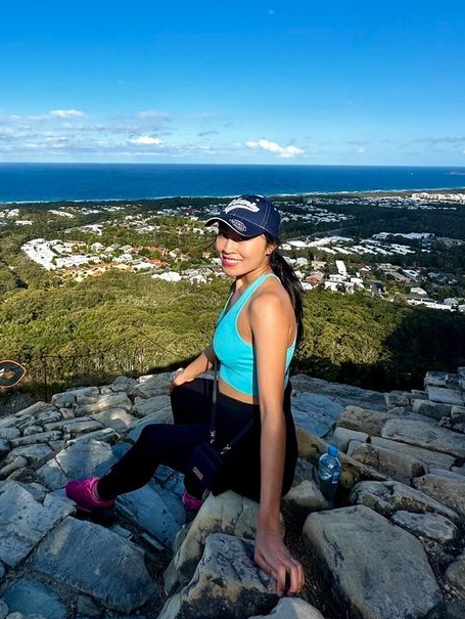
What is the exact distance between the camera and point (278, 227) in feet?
6.62

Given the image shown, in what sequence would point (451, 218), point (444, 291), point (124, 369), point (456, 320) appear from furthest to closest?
1. point (451, 218)
2. point (444, 291)
3. point (456, 320)
4. point (124, 369)

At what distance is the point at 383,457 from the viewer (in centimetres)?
320

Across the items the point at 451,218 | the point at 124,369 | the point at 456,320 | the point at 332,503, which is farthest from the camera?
the point at 451,218

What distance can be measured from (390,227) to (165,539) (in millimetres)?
54885

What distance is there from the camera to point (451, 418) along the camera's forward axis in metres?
5.03

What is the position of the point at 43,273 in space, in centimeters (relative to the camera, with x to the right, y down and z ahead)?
(-1302, -250, 2605)

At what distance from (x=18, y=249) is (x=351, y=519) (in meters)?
36.4

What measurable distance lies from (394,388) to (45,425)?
8.30m

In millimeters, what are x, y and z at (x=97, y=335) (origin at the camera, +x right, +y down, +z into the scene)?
(-5754, 1040, 16438)

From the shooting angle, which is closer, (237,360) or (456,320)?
(237,360)

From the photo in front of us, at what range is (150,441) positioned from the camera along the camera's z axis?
2265 mm

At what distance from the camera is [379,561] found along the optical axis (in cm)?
186

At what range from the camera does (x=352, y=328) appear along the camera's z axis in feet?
57.7

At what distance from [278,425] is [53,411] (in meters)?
4.79

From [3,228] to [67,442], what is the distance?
149ft

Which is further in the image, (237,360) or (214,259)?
(214,259)

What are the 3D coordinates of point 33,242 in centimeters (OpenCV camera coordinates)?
(-1832, -615, 3454)

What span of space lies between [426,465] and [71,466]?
2997 millimetres

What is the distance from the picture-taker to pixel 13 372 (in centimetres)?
1131

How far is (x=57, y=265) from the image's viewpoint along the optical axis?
28.3 m

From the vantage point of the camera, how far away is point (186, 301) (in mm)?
20269

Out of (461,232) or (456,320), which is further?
(461,232)
